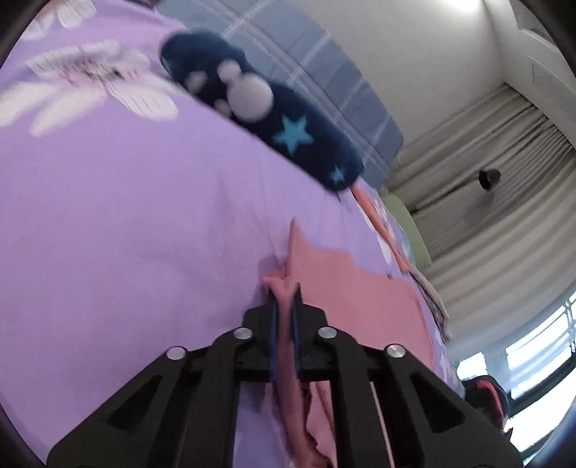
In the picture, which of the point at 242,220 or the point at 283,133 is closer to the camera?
the point at 242,220

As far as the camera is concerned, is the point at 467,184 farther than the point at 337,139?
Yes

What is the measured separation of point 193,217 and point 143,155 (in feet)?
0.183

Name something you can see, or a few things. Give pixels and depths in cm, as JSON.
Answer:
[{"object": "purple flowered bedspread", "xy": [126, 234], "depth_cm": 8.6}, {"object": "pink garment", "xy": [345, 284], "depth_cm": 21.0}, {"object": "blue plaid pillow", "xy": [316, 83], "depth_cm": 77.0}]

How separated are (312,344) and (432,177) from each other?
66.54 inches

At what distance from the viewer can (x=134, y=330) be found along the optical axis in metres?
0.068

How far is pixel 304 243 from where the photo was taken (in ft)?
0.632

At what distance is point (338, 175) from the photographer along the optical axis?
0.326m

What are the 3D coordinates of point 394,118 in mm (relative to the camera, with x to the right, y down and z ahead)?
(755, -808, 1269)

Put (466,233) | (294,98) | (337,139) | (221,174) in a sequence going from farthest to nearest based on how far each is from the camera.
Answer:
(466,233)
(337,139)
(294,98)
(221,174)

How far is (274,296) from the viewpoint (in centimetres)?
11.3

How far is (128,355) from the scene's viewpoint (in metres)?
0.060

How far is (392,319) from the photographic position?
25.7 cm

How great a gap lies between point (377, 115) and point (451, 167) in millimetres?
726

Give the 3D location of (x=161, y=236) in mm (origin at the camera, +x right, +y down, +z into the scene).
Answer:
(-64, 1, 101)

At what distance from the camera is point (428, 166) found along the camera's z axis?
4.528 feet

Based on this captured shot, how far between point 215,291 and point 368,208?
20.54 inches

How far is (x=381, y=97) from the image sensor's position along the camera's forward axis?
1.111 meters
